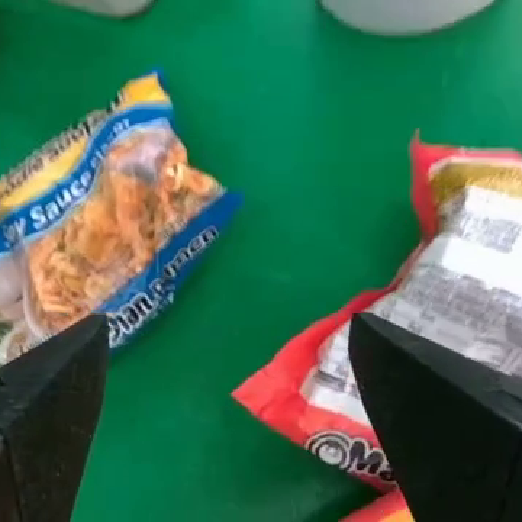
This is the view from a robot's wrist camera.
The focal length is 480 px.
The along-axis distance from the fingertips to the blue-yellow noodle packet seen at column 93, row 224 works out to 3 in.
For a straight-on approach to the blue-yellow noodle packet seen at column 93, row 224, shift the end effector 2 in left and 0 in up.
